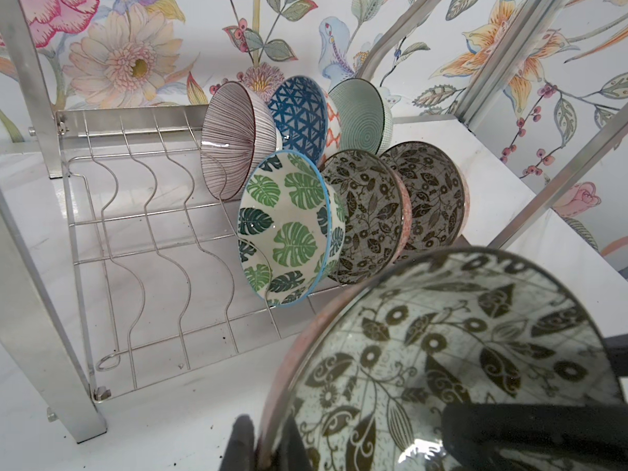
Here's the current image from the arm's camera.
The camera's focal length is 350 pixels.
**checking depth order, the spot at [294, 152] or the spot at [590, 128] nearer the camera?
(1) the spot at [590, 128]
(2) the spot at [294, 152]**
(2)

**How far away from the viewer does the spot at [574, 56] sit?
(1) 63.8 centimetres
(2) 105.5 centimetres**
(1)

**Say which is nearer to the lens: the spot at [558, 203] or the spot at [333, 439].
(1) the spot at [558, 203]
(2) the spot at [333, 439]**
(2)

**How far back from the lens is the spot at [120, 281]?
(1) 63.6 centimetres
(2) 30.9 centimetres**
(2)

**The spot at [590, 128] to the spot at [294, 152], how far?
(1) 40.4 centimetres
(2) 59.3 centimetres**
(2)

